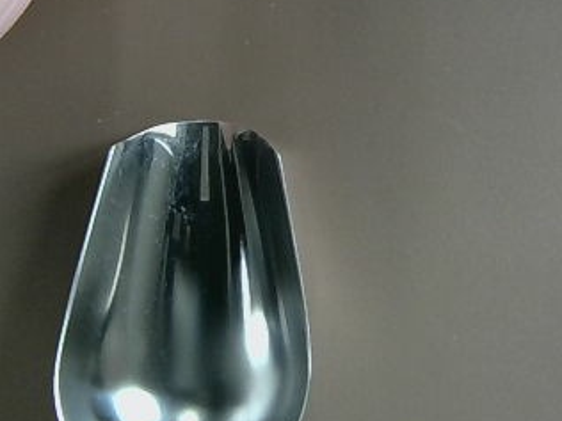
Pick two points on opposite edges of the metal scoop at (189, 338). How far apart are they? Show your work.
Real size ~ 9.6 cm
Edges: (59, 338), (310, 338)
Size in pixels = 310 - 59 = 251 px
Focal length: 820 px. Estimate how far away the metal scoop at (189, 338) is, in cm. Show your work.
Distance = focal length * real size / size in pixels = 820 * 9.6 / 251 = 31.4 cm
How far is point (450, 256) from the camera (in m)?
0.347
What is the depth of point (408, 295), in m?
0.348
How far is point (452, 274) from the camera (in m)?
0.347
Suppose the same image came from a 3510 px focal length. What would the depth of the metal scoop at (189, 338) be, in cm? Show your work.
Distance = focal length * real size / size in pixels = 3510 * 9.6 / 251 = 134.2 cm
